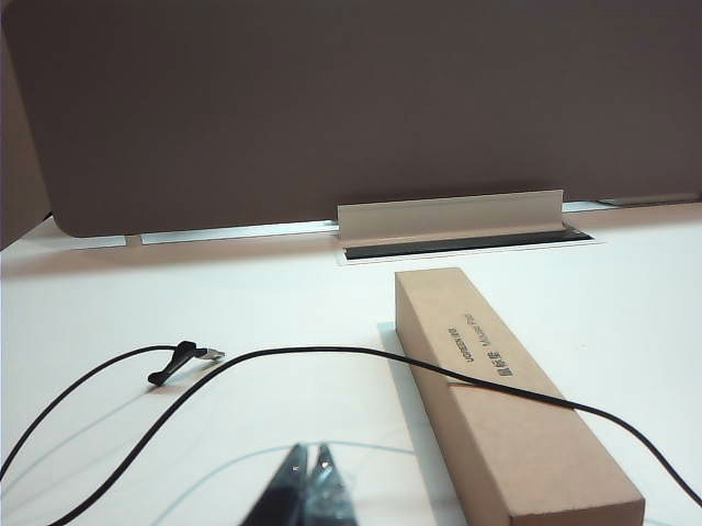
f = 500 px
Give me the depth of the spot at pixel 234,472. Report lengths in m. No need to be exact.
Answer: 0.34 m
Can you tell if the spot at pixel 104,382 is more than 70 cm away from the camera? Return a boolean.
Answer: false
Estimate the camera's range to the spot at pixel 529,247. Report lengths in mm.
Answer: 732 mm
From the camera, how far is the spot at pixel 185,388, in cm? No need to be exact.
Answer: 43 cm
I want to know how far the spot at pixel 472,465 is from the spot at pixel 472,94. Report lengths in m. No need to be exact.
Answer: 0.62 m
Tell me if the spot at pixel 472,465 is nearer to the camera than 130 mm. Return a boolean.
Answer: false
